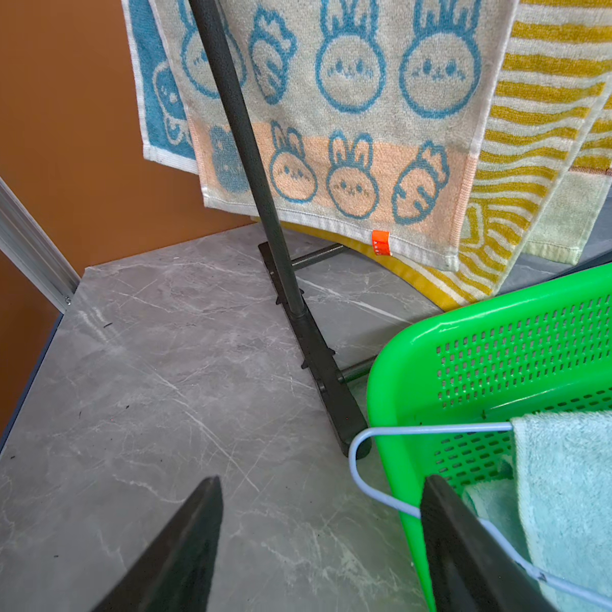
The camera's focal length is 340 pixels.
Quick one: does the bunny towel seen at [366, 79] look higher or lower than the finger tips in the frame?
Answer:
higher
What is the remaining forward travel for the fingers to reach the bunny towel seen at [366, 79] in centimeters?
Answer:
20 centimetres
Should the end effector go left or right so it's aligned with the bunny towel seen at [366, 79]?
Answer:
right
